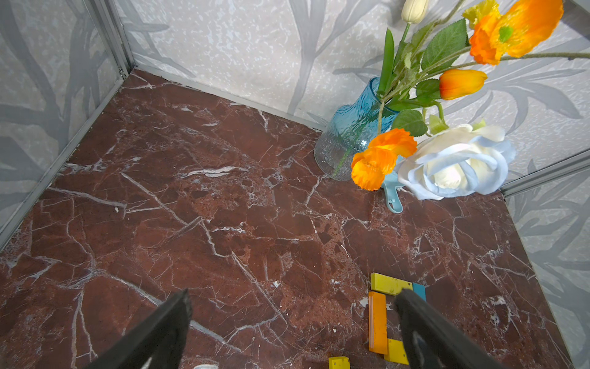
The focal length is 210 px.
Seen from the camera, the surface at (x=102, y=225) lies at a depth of 0.313m.
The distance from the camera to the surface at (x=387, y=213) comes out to 0.500m.
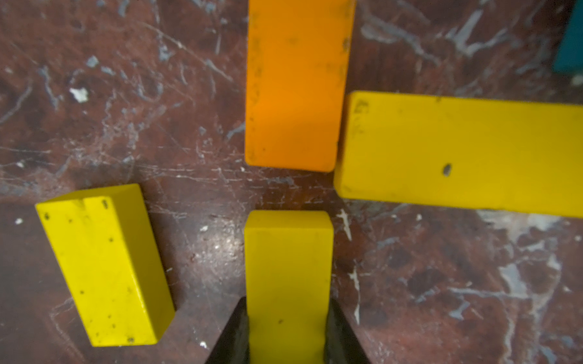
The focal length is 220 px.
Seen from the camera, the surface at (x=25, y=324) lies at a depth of 0.108m.
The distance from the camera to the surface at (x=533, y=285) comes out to 0.091m.
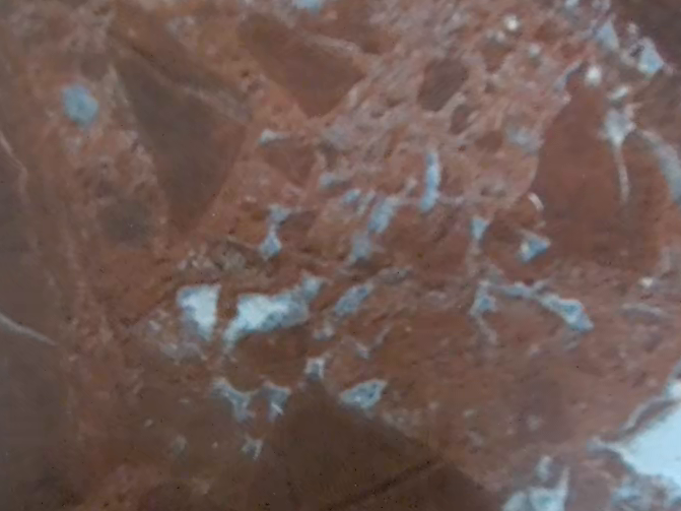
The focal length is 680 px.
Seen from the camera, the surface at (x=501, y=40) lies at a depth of 0.099m.
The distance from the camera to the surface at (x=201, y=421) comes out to 0.092m.
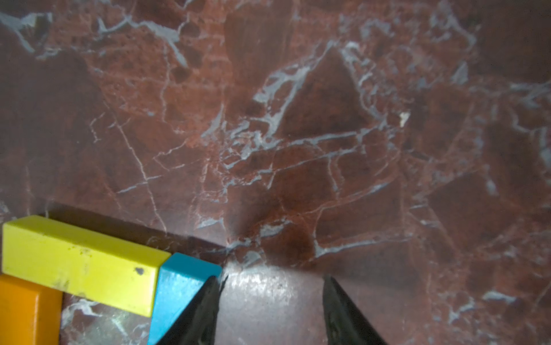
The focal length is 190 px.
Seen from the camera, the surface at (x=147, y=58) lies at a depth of 0.101m.
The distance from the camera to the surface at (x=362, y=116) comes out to 0.095m.
